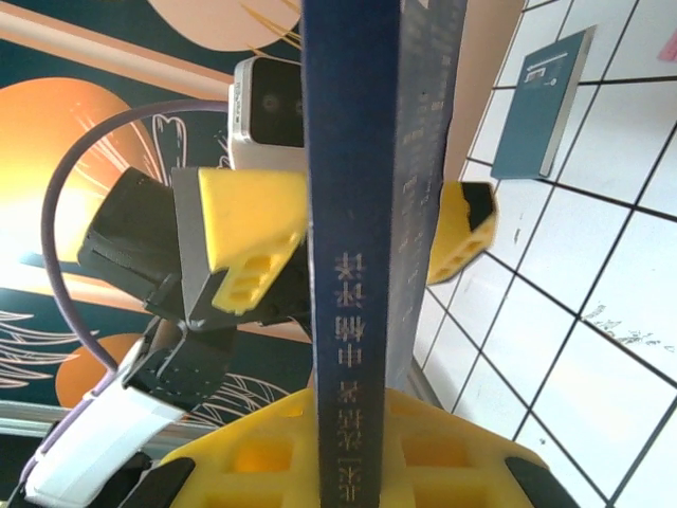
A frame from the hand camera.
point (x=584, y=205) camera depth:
37.9cm
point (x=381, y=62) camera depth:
3.8cm
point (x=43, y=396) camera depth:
70.2cm
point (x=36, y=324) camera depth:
65.9cm
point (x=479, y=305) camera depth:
50.2cm
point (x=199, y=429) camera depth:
74.4cm
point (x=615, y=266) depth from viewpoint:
33.5cm
